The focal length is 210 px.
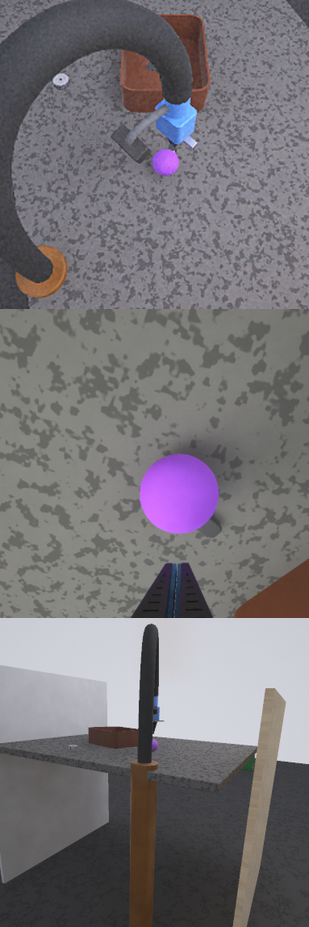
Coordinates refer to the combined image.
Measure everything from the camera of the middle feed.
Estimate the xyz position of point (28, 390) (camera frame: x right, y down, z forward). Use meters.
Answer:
(-0.091, -0.054, 0.177)

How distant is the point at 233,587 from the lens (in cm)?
21.4

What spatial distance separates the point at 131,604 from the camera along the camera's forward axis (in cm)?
24.3

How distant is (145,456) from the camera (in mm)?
180

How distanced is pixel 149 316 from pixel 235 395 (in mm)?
78

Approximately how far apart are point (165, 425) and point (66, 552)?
0.540 feet

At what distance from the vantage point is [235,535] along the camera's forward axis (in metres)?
0.193

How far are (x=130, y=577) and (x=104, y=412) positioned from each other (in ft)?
0.555

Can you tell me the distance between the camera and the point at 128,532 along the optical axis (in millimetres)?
209

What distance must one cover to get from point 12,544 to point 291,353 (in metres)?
0.297

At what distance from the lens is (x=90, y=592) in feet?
0.802

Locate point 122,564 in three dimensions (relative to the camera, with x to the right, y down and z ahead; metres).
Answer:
(-0.031, 0.105, 0.224)

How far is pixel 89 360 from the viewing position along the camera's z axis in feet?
0.534

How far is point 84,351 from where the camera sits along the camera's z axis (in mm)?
161

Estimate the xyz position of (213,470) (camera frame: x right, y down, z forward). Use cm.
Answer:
(5.0, 0.6, 17.4)

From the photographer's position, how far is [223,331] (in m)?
0.141
